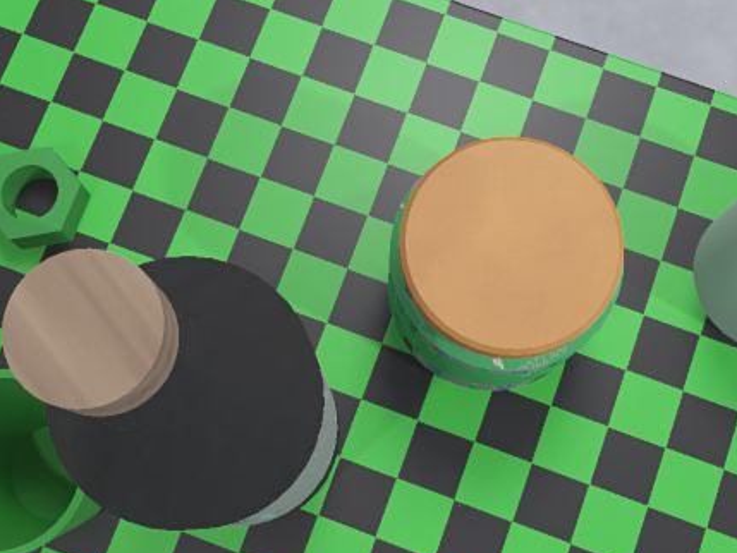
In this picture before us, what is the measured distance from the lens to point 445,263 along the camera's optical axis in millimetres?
432

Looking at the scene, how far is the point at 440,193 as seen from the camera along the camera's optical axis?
0.437 metres

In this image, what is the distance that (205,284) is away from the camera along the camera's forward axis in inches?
12.44

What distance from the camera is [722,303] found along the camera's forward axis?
1.648 ft

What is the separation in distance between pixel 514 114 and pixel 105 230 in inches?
7.54

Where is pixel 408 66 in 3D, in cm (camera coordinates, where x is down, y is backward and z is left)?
(-9.7, -55.1, -1.8)

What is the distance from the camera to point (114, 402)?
22.4 centimetres

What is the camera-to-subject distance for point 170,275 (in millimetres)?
319

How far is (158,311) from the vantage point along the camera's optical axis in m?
0.225

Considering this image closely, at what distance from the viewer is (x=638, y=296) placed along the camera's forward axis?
53.0 centimetres

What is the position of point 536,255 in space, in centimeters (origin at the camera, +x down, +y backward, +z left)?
(-0.8, -43.2, -6.0)

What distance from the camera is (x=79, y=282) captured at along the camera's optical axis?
8.91 inches

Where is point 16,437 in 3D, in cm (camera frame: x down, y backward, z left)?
(6.6, -50.7, 14.6)
